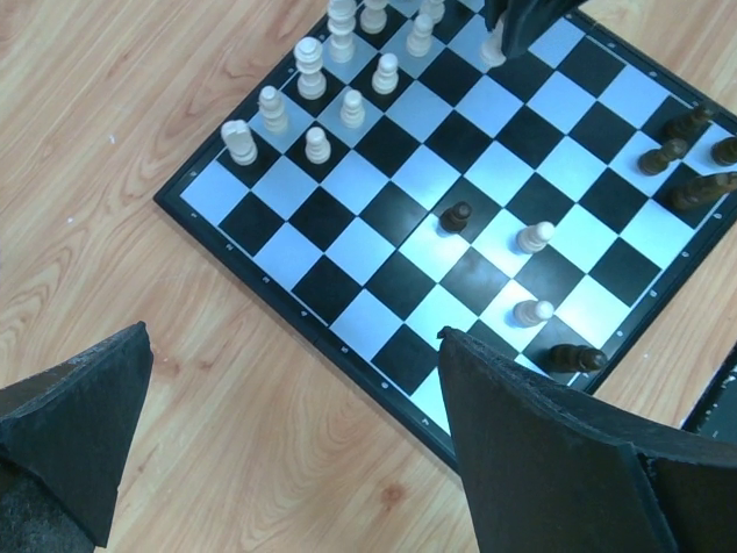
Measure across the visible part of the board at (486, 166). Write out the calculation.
Actual size ≈ 28.0 cm
Endpoints: (321, 352), (607, 31)
Size in the image = √((607 - 321)² + (352 - 31)²) = 430 px
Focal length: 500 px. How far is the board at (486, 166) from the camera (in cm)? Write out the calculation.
Depth = focal length · actual size / size in the image = 500 · 28.0 / 430 = 32.6 cm
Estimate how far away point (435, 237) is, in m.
0.31
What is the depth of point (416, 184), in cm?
31.7
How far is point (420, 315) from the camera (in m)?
0.30
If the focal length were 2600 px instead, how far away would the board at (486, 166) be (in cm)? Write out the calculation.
Depth = focal length · actual size / size in the image = 2600 · 28.0 / 430 = 169.3 cm
